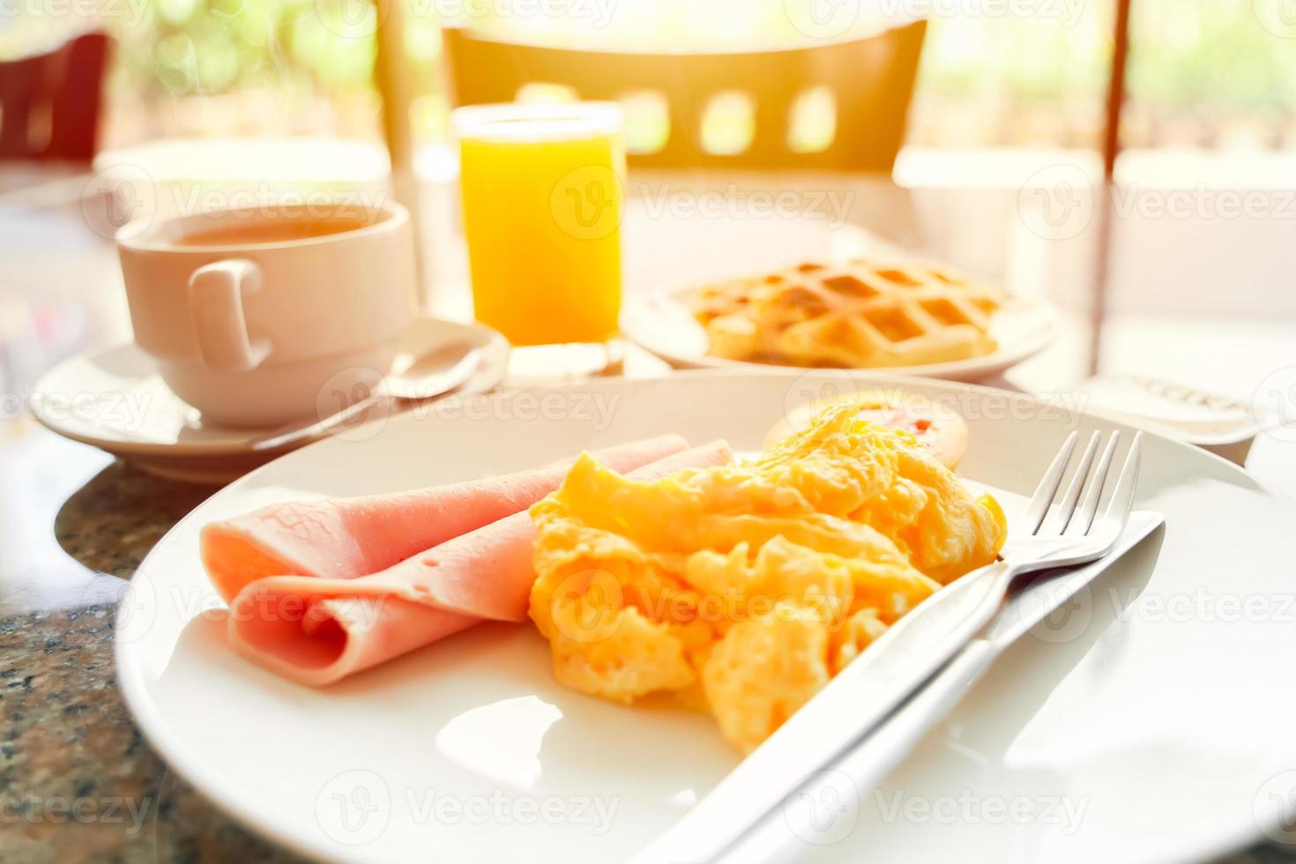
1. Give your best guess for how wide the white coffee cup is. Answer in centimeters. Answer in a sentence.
The real width of the white coffee cup is roughly 9.0 cm.
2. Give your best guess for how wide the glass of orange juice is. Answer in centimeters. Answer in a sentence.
The real width of the glass of orange juice is roughly 6.3 cm.
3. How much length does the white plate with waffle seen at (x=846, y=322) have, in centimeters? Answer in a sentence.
The estimated length of the white plate with waffle seen at (x=846, y=322) is 15.9 cm.
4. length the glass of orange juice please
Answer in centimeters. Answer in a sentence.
In the real world, the longest dimension of the glass of orange juice is about 9.6 cm.
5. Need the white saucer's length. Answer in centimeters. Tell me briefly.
End to end, the white saucer spans about 15.1 cm.
